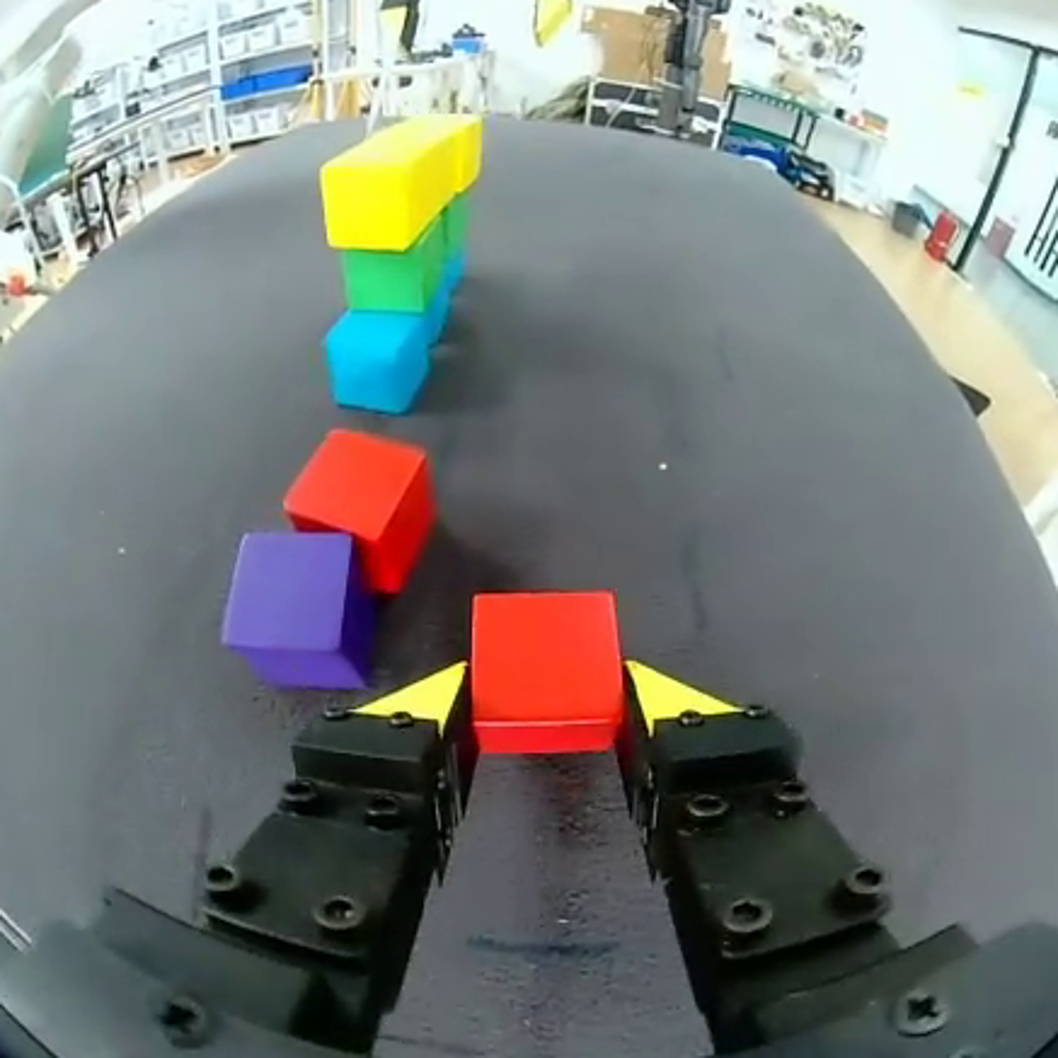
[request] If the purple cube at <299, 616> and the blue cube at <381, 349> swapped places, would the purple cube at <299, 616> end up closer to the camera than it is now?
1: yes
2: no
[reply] 2
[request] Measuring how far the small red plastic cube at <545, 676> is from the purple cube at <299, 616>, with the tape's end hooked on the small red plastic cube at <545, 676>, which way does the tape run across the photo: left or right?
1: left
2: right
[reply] 1
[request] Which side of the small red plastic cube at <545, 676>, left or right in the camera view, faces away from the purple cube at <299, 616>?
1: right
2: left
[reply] 1
